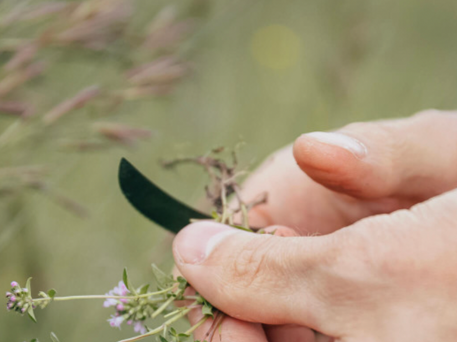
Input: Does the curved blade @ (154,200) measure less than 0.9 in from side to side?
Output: Yes.
